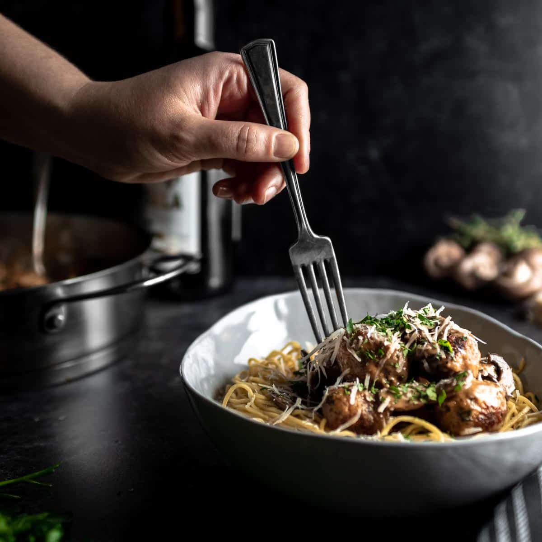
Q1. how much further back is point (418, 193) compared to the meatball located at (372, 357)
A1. 399 millimetres

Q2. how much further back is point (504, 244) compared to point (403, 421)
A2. 350 millimetres

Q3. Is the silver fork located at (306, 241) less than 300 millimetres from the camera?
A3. Nope

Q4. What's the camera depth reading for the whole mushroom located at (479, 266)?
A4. 833 millimetres

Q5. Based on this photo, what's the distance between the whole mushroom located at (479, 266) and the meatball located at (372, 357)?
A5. 365 millimetres

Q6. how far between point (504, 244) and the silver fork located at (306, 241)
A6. 349 millimetres

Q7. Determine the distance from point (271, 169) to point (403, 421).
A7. 200 millimetres

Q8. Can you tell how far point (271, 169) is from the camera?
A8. 617 millimetres

